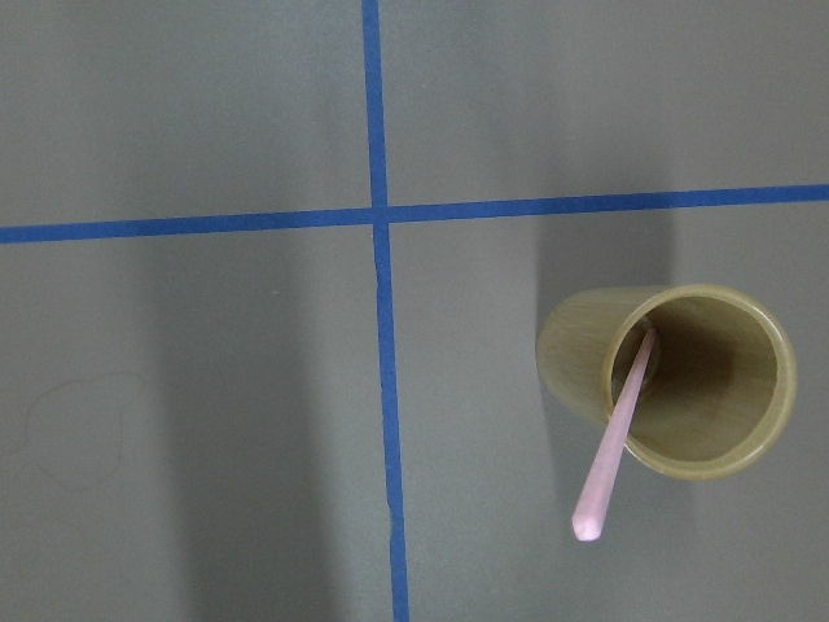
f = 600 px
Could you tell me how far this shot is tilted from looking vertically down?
around 3 degrees
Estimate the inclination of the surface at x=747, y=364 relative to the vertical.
around 0 degrees
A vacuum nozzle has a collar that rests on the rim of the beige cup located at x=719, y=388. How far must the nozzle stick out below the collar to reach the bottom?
around 119 mm
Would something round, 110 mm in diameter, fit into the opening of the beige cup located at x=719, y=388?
no
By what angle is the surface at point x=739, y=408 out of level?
around 90 degrees
